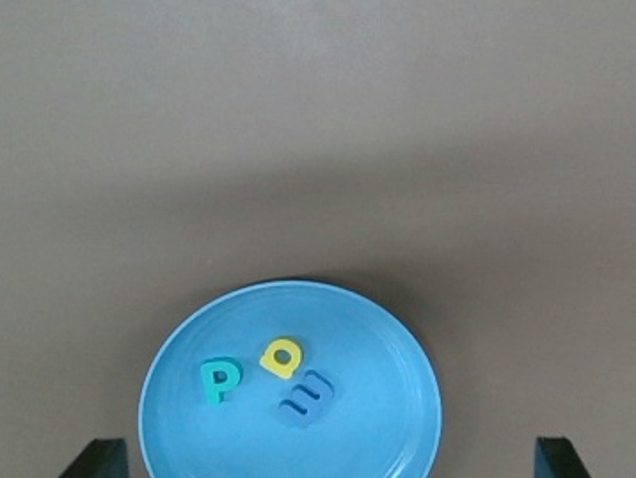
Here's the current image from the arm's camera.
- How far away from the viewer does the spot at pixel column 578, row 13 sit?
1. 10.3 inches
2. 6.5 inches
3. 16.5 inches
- 3
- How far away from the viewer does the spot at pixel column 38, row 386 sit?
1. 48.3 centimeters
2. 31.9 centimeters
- 1
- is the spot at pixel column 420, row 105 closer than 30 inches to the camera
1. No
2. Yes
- 2
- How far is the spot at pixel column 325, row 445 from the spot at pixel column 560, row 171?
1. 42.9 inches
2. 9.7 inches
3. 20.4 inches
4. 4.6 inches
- 2
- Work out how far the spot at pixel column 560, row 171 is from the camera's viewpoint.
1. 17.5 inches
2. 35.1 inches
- 1
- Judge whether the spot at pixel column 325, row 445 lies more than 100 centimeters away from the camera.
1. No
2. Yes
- 1
